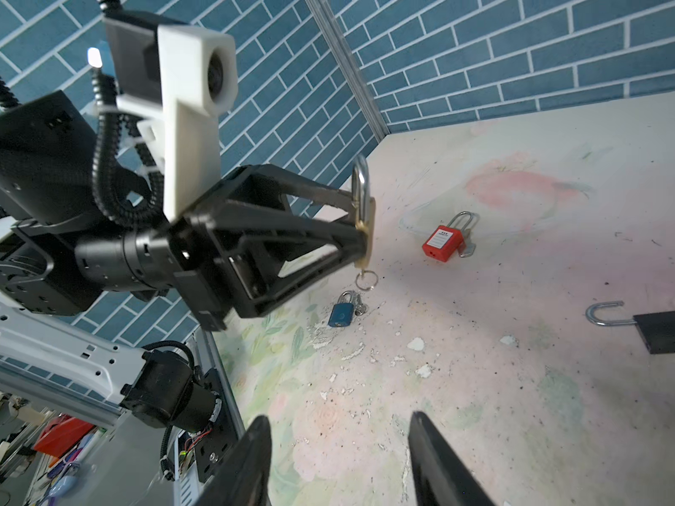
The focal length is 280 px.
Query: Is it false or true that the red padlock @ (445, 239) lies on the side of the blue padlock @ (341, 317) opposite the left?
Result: True.
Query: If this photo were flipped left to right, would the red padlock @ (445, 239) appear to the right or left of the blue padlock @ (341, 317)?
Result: Left.
